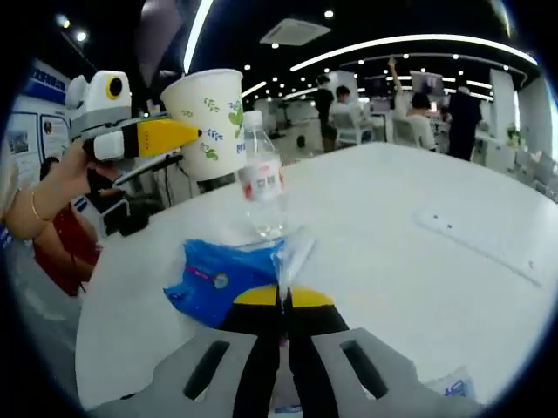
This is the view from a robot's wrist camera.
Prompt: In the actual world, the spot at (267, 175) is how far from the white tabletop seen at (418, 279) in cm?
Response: ~22.0 cm

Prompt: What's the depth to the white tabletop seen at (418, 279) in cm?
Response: ~14.9 cm

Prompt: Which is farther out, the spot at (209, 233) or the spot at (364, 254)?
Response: The spot at (209, 233)

